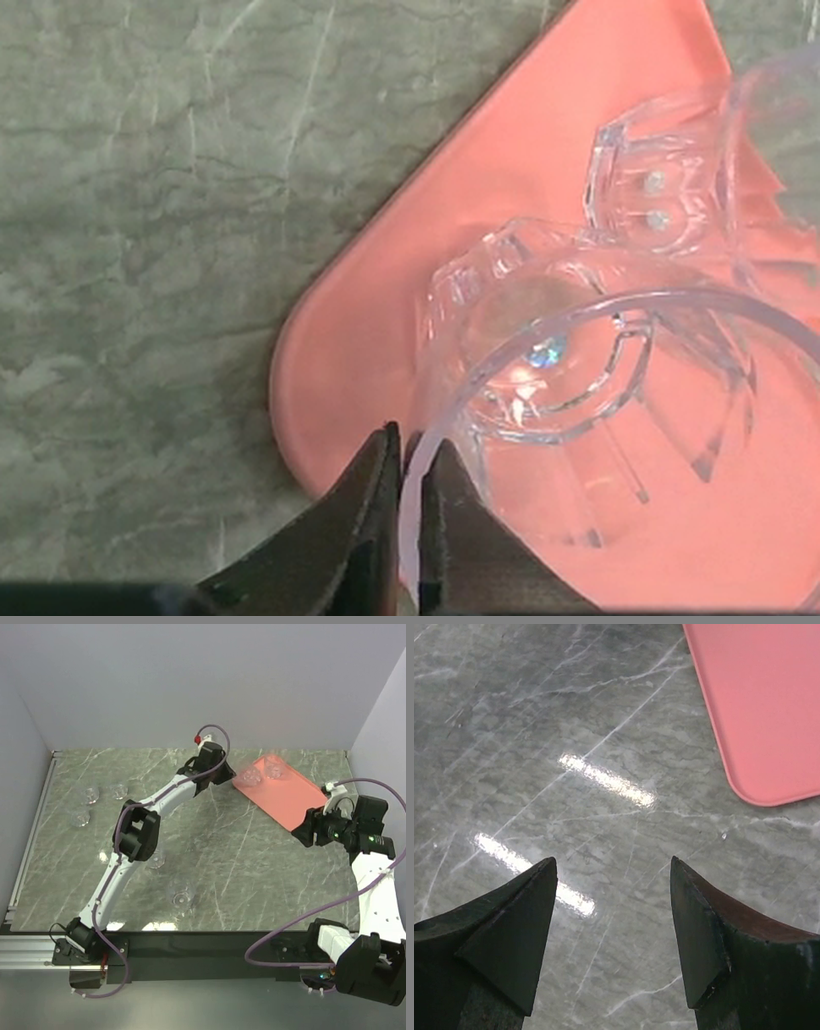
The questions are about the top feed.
[request] depth from camera for the tray at 361,321
In cm, please. Just the number.
[reply] 19.9
[request] Let me know the depth of the spot at pixel 9,131. In cm, please. Just the number.
[reply] 16.0
[request] Give the depth of the spot at pixel 37,395 relative to the camera. In cm, please. Just the number.
[reply] 16.2
[request] Which is the closer of the two, the spot at pixel 340,173 or the spot at pixel 117,525?
[reply] spot at pixel 117,525
[request] The spot at pixel 324,3: more than 50 cm from the lens or not?
[reply] no
